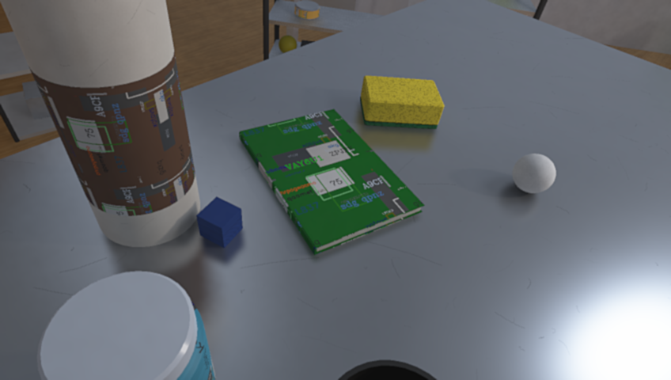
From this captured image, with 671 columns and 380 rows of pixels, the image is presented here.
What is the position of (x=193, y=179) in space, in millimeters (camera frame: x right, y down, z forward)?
(-123, -9, 363)

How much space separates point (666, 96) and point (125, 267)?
0.804 meters

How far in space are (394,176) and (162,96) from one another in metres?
0.245

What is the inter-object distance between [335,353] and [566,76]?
0.611m

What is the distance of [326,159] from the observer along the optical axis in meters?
0.450

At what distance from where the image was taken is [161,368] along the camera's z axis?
192 millimetres

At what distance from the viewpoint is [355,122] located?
1.718 ft

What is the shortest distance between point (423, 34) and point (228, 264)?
0.568 metres

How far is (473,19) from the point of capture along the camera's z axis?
81.5 centimetres

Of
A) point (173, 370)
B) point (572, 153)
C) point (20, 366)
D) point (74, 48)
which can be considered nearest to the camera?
point (173, 370)

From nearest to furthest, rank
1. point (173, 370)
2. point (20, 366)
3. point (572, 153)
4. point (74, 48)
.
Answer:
point (173, 370)
point (74, 48)
point (20, 366)
point (572, 153)

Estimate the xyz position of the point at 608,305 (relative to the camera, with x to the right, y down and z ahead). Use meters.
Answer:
(0.240, 0.101, 0.367)

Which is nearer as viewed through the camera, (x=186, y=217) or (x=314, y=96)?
(x=186, y=217)

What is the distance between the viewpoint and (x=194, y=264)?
13.81 inches

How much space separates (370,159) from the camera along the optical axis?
45.8 cm

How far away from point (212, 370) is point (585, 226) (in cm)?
38.8

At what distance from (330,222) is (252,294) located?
9.6cm

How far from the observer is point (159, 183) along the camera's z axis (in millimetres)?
320

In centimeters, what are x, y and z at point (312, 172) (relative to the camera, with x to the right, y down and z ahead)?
(-2.4, -1.9, 43.3)

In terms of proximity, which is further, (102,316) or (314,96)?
(314,96)

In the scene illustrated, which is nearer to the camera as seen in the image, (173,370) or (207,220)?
(173,370)

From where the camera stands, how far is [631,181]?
19.58 inches

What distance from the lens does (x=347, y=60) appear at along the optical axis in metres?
0.638
